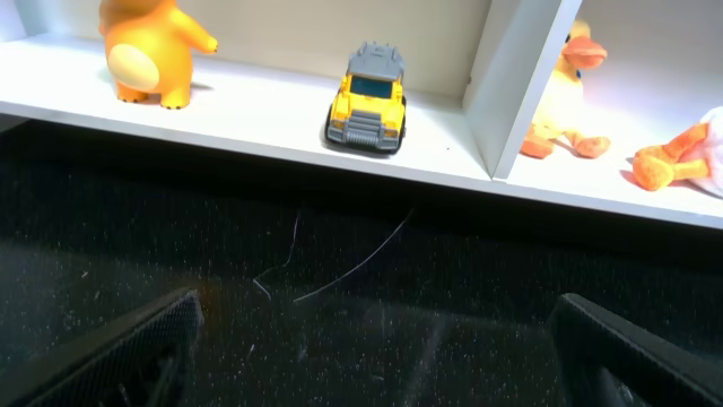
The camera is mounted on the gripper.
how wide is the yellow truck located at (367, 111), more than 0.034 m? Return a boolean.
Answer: true
